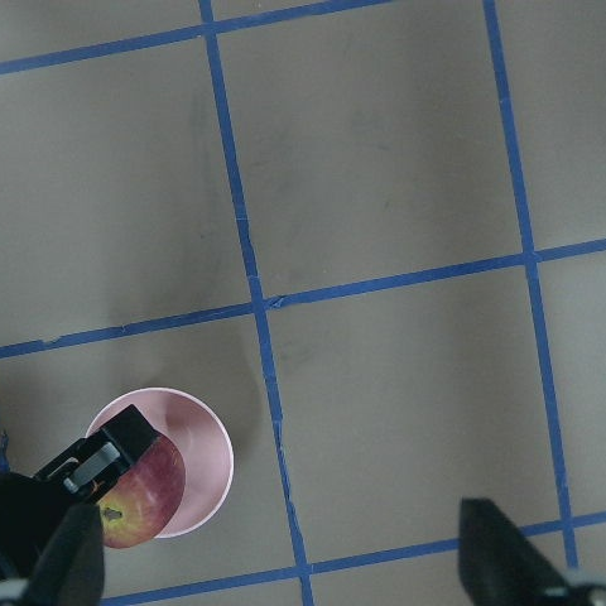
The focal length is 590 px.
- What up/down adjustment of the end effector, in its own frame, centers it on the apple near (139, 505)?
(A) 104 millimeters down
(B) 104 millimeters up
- (A)
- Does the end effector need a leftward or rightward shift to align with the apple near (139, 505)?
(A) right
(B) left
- (B)
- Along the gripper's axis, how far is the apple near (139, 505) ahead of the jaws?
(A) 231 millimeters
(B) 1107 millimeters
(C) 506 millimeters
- (A)
